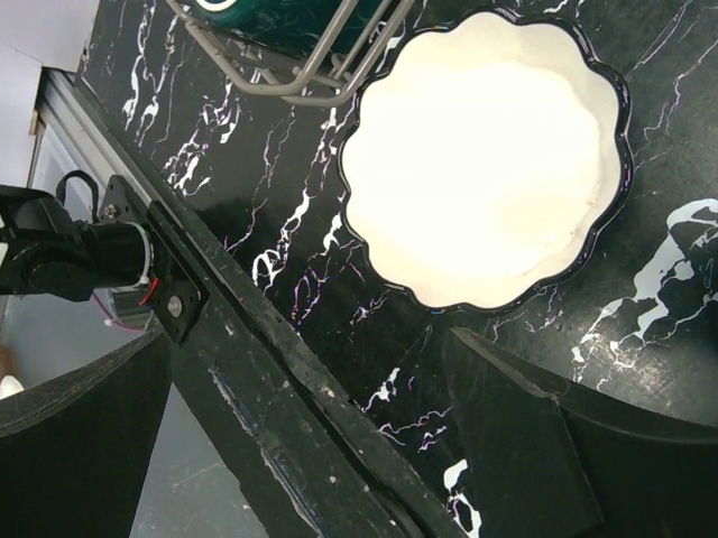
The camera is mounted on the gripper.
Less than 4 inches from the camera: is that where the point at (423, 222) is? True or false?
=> False
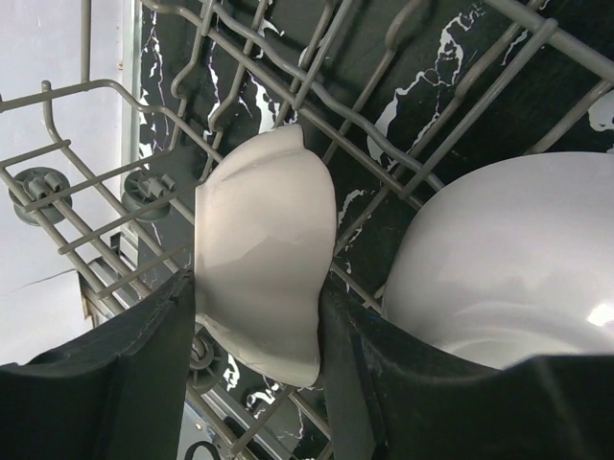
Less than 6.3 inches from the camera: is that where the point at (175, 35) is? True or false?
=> False
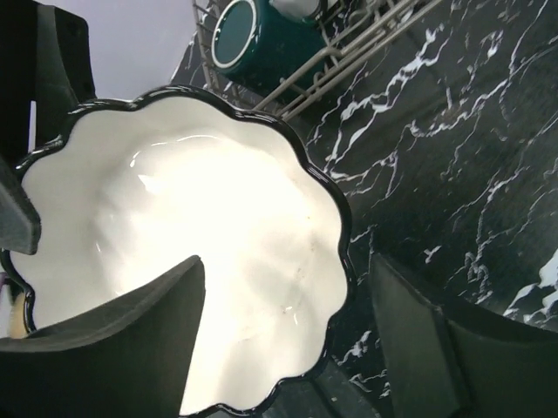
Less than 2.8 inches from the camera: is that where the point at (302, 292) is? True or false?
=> False
